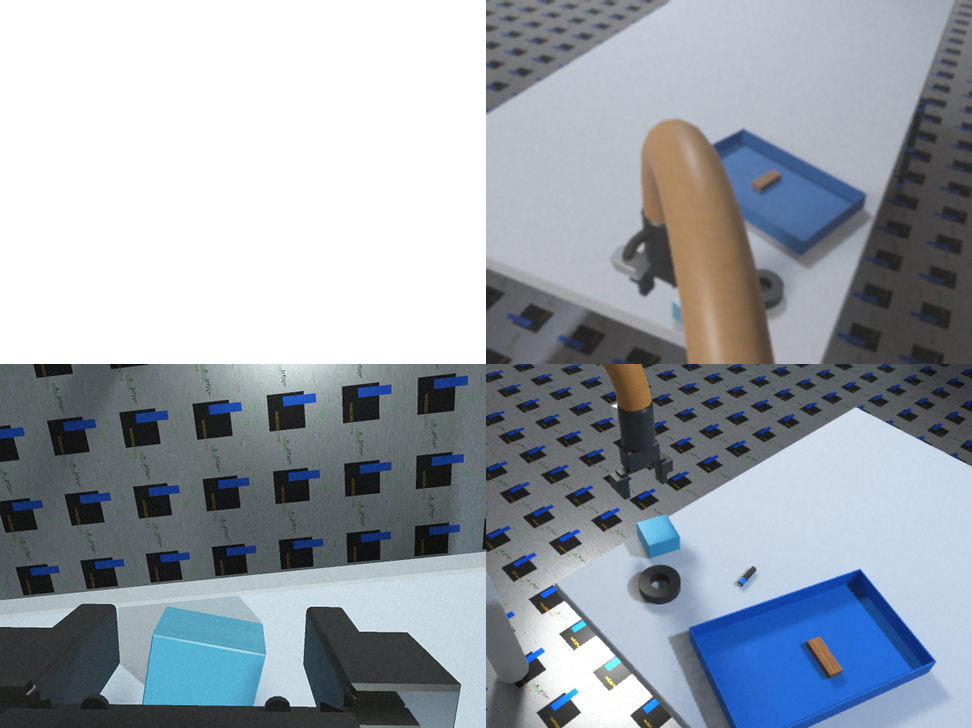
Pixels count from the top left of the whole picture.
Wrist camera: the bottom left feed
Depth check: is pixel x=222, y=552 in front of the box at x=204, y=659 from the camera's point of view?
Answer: no
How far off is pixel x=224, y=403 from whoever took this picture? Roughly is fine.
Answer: 85 cm
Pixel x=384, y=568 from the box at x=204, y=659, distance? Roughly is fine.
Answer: 12 cm
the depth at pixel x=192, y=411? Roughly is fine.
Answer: 86 cm
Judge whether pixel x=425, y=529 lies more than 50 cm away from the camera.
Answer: yes
